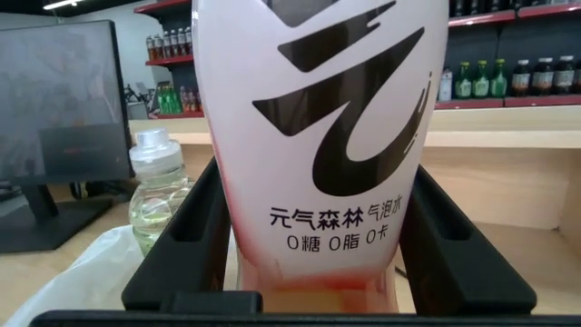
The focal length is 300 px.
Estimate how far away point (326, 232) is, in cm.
7.7
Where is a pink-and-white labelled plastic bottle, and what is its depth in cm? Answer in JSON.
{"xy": [317, 136], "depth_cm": 6.4}
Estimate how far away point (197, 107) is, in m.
2.11
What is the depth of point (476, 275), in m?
0.07
